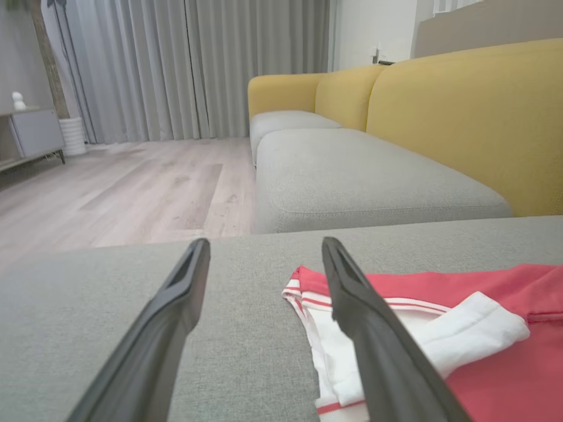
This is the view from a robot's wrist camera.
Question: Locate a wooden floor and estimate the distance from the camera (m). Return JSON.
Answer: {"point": [124, 187], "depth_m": 1.80}

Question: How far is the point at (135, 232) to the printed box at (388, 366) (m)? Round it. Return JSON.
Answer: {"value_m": null}

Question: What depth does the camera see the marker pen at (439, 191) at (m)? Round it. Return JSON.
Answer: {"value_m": null}

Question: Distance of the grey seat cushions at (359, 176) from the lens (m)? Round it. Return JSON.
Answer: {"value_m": 0.70}

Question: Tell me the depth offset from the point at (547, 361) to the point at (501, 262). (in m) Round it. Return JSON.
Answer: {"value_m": 0.13}

